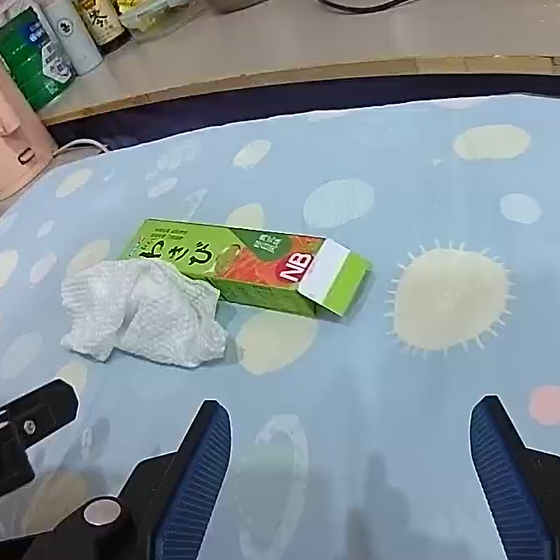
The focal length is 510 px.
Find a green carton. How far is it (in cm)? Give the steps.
Location: (257, 268)
Endpoints: (239, 304), (253, 228)
Span in pixels = √((253 - 239)² + (304 - 228)²) = 77 px
Physical span ≈ 4.4 cm
Distance from the camera = focal length × physical span / span in pixels = 510 × 4.4 / 77 = 29.1 cm
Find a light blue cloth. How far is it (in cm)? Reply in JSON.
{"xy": [512, 309], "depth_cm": 23.7}
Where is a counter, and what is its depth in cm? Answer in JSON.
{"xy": [512, 37], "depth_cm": 37.4}
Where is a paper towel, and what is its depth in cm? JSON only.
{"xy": [142, 313], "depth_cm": 27.2}
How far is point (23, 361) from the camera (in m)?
0.322
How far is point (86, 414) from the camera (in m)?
0.269
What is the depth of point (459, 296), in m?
0.251
